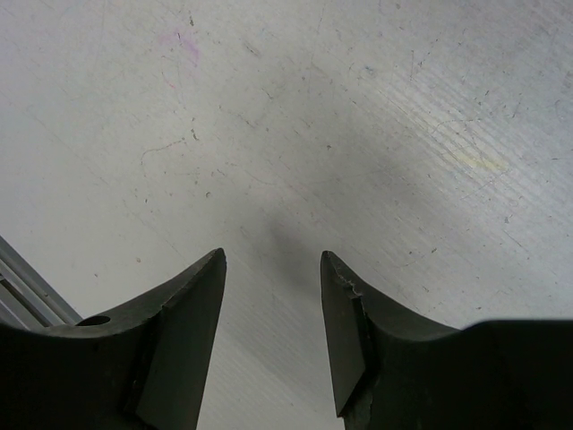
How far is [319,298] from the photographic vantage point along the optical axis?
187mm

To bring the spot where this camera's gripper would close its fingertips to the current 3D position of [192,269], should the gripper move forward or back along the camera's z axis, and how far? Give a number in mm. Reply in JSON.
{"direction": "back", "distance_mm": 32}

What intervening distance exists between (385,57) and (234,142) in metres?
0.084

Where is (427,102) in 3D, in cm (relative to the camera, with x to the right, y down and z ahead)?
(6.3, -5.3, 15.6)

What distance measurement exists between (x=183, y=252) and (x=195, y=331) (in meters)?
0.111

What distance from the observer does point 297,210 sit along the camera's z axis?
0.597 feet

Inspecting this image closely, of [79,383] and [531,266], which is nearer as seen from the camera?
[79,383]

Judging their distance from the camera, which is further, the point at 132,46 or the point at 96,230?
the point at 96,230

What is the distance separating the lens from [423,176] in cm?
16.2

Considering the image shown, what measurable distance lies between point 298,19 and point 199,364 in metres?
0.154

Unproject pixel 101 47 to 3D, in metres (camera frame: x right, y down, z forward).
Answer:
(-0.106, -0.099, 0.198)

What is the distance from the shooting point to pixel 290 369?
0.657 feet

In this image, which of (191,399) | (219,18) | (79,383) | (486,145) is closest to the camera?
(79,383)

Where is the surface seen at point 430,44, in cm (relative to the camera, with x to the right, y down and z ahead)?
(6.3, -7.7, 15.1)

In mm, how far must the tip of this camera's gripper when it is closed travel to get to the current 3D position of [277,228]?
40

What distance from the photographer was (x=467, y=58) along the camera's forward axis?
5.84 inches

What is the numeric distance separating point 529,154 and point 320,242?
0.100m

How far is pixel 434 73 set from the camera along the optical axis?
15.3cm

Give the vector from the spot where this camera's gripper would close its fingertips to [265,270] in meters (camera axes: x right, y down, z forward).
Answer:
(-0.005, 0.011, 0.044)

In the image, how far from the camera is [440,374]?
1.67 inches

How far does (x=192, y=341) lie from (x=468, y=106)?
145 mm

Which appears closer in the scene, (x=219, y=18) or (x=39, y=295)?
(x=219, y=18)

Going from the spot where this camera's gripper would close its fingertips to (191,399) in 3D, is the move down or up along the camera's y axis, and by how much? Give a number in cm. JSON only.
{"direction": "down", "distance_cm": 3.4}

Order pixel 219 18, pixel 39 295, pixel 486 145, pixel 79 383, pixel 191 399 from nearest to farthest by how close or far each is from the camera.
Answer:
pixel 79 383 → pixel 191 399 → pixel 486 145 → pixel 219 18 → pixel 39 295

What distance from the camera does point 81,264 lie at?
0.758 ft

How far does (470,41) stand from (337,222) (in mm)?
98

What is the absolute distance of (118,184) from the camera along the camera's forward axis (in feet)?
0.692
